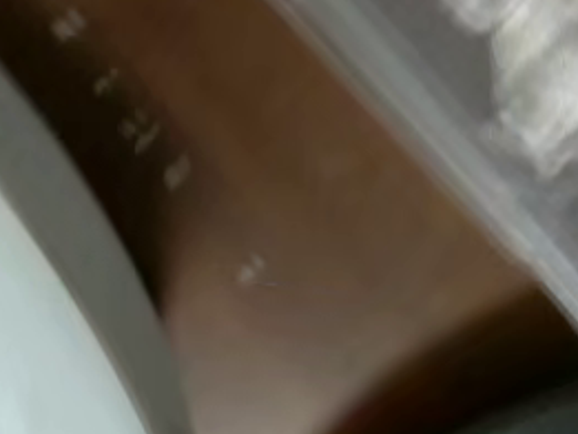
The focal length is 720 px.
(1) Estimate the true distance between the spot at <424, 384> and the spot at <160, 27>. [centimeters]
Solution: about 15 cm
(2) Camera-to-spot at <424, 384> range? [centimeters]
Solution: about 25 cm
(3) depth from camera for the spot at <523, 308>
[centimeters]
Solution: about 24 cm
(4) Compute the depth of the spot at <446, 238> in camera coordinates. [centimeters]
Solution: about 24 cm
